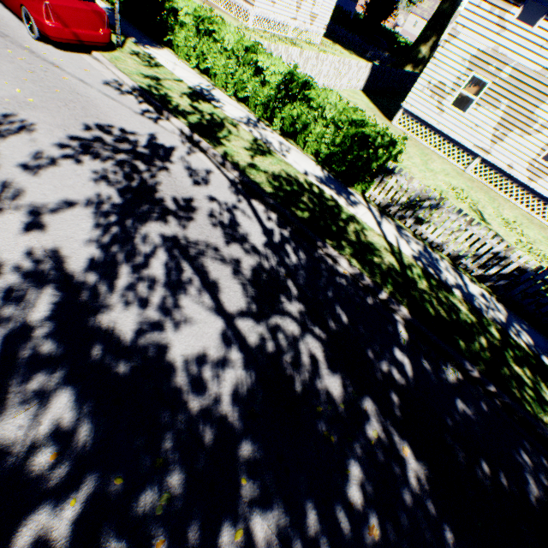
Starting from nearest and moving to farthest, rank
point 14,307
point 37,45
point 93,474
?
point 93,474 → point 14,307 → point 37,45

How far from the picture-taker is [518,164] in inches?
539

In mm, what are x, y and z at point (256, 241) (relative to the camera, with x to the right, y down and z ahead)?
(-369, -694, 5766)

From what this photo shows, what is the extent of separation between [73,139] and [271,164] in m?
4.67

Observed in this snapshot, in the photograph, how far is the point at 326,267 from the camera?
6020 mm

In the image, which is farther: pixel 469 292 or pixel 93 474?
pixel 469 292

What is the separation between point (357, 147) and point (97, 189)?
686 centimetres

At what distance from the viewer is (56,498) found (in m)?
2.55

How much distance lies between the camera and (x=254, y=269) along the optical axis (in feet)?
17.2

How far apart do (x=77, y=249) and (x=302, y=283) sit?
12.6 feet

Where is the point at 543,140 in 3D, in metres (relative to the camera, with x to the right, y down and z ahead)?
(12.60, -6.23, 12.82)

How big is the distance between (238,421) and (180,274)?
7.99ft

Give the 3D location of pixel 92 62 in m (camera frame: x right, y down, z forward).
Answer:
(-5.50, -6.41, 8.28)

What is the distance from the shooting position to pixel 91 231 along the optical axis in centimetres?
450

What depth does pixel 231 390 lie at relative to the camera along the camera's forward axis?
145 inches

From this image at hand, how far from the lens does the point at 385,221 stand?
810 cm

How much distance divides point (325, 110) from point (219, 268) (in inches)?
249

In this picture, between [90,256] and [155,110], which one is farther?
[155,110]

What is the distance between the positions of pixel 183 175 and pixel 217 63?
6268mm

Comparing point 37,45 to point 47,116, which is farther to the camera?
point 37,45

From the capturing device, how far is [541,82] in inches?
476

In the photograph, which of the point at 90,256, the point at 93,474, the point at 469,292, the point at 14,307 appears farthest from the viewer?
the point at 469,292

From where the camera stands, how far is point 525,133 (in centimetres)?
1307
